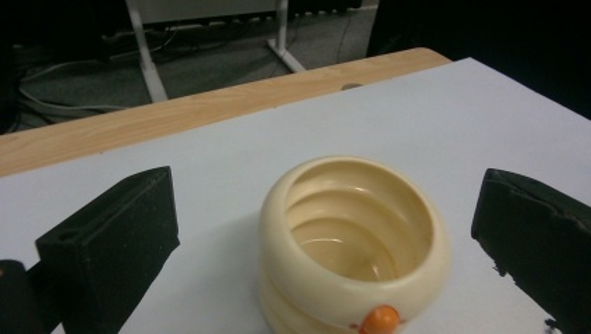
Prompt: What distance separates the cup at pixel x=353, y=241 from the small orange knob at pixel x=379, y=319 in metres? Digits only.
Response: 0.11

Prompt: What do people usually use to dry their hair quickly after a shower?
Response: A hair dryer

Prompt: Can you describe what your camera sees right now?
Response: A cream-coloured, ridged, open container with a small orange bump on its side sits on a white surface between two dark gripper fingers. Behind it are a strip of light wood at the table's edge and a dim floor with cables and pale metal legs.

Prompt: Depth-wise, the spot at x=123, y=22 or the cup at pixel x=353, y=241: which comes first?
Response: cup at pixel x=353, y=241

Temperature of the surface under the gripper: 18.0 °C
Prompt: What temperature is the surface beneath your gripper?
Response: 18.0 °C

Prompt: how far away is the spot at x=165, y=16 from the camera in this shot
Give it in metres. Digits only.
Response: 1.45

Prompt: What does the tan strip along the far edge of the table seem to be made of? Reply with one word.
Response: Wood

